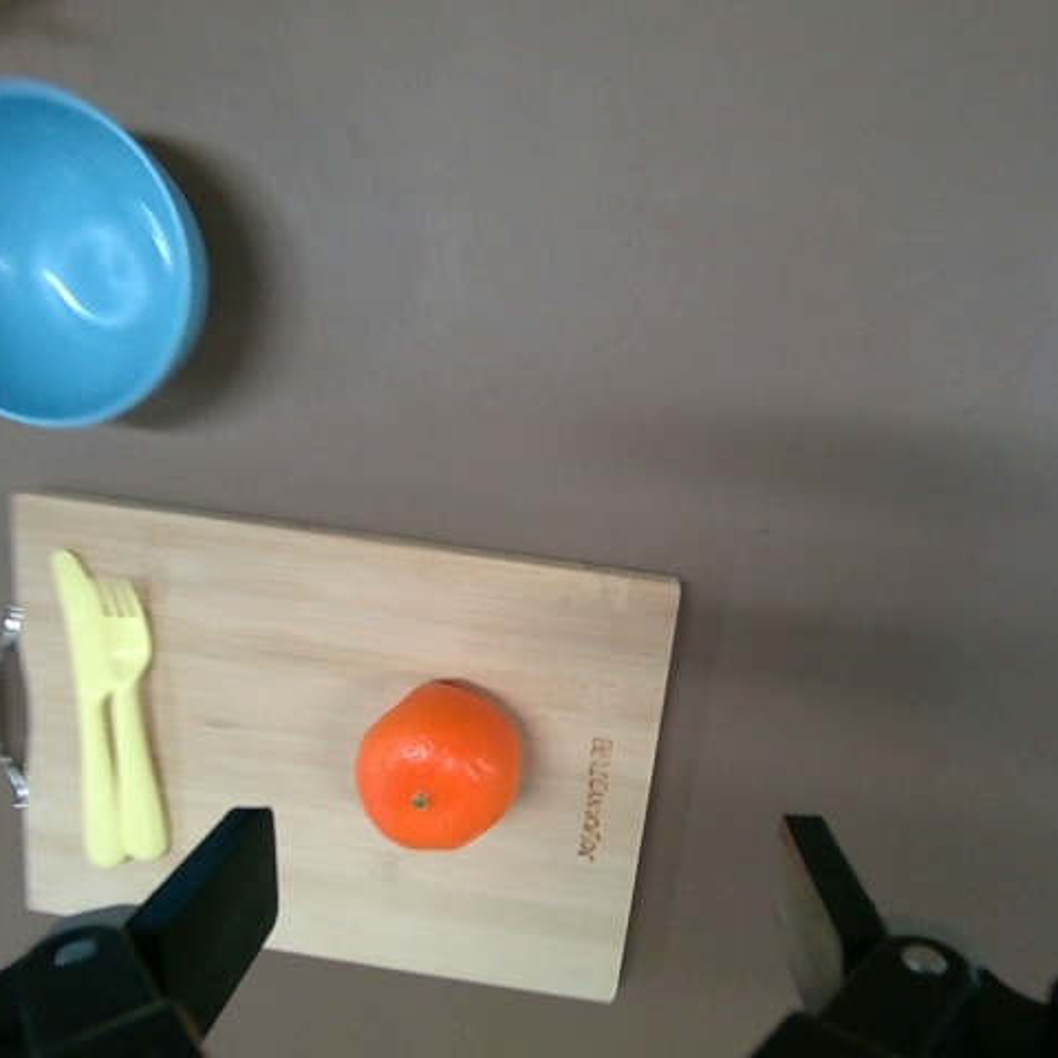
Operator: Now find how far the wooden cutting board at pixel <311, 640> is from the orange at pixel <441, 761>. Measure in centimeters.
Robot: Best guess: 9.9 centimeters.
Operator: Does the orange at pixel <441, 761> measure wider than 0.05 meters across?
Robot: yes
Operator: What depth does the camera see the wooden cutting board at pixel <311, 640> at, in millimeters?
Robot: It's roughly 423 millimeters from the lens.
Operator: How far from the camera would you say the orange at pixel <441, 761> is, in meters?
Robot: About 0.374 meters.
